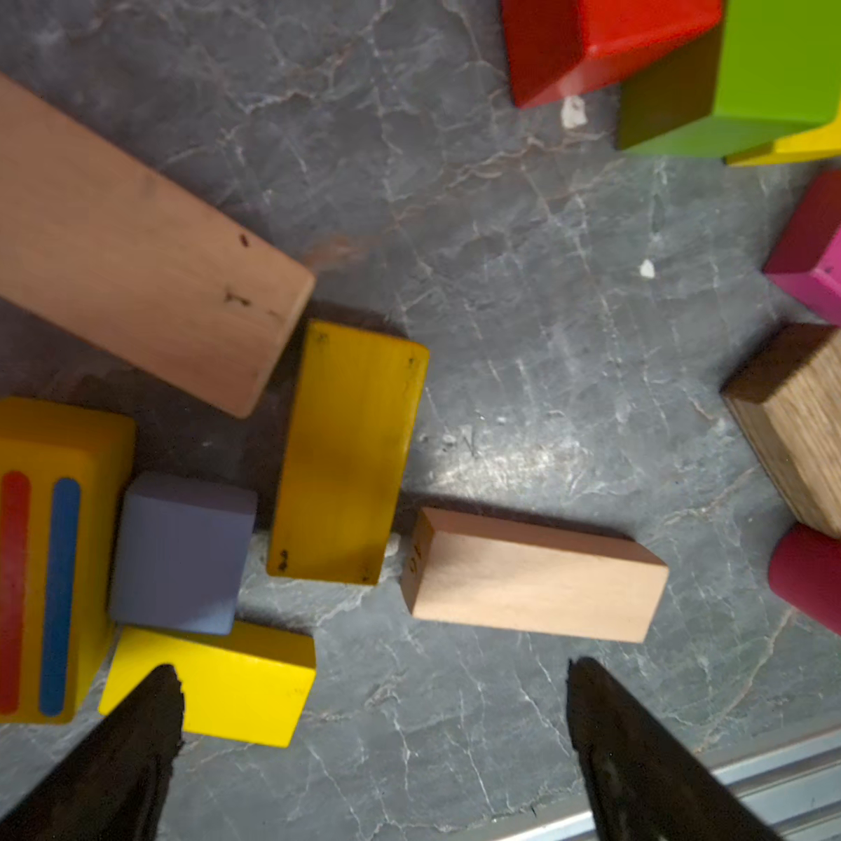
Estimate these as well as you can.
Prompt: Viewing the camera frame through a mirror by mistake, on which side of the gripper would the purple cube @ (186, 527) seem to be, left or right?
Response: right

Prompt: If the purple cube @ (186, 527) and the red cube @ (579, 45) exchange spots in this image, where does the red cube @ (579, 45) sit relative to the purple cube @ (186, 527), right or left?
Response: left

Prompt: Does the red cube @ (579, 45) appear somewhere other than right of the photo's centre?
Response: no

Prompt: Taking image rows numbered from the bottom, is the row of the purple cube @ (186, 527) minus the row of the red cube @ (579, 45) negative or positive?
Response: negative

